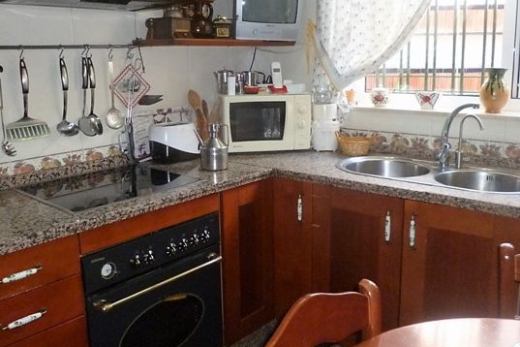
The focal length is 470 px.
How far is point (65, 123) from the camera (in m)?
1.929
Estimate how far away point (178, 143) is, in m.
2.284
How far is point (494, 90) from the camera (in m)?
2.018
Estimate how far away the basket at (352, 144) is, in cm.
238.4
